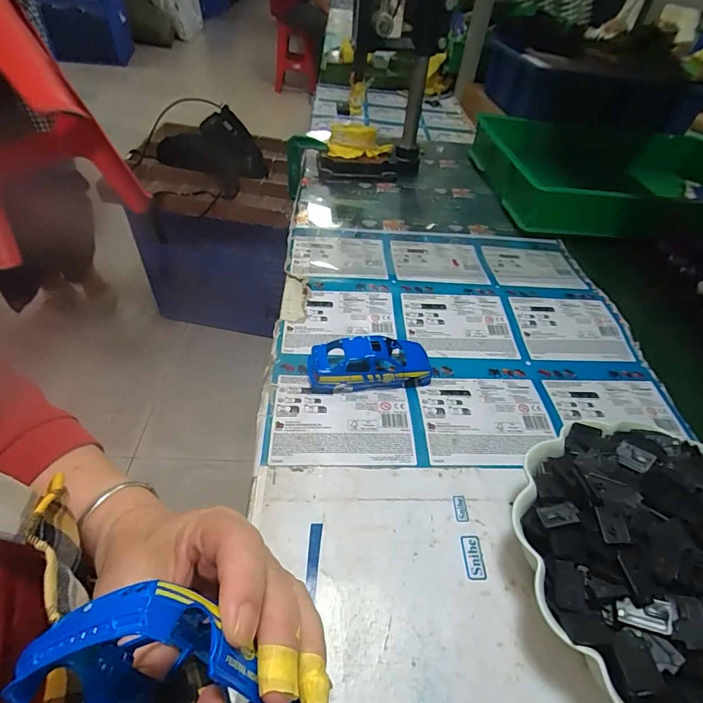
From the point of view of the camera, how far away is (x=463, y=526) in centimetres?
33.2

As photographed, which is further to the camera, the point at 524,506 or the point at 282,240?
the point at 282,240

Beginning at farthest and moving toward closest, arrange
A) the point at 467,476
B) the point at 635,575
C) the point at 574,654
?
the point at 467,476 > the point at 574,654 > the point at 635,575

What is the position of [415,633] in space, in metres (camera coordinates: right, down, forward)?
(0.044, 0.195, 0.277)

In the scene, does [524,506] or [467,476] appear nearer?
[524,506]

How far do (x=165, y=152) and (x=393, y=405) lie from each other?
124.4 centimetres

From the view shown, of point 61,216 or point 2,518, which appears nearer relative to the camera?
point 2,518

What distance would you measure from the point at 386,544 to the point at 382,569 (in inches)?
0.75

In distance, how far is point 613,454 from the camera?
1.007ft

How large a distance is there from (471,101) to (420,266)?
0.815 metres

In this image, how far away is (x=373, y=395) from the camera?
0.426m

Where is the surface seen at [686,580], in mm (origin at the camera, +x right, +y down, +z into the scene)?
(204, 140, 240)

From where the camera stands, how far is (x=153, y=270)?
1.364m

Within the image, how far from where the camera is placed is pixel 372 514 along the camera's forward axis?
0.336 meters

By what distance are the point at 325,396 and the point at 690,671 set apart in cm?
32.3

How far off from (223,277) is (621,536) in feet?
4.208

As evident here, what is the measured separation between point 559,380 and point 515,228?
34.2 cm

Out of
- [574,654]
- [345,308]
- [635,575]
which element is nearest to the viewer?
[635,575]

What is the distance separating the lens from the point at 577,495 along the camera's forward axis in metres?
0.284

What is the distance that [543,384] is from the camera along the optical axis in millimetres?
454

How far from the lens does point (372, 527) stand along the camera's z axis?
0.329 m

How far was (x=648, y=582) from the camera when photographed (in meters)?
0.239

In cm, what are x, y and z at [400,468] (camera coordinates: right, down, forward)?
(4.4, 10.6, 36.9)
